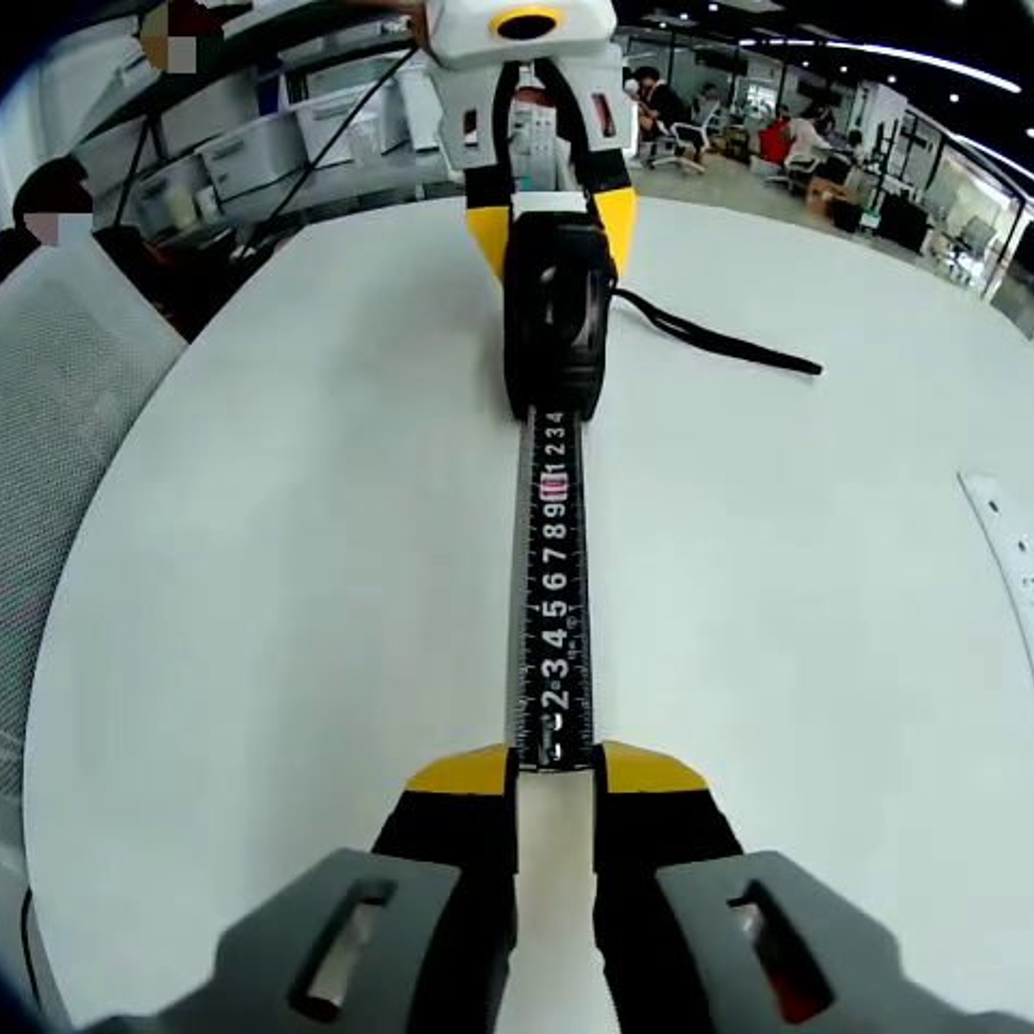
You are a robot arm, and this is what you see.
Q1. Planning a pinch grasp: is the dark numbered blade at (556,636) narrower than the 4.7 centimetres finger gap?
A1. yes

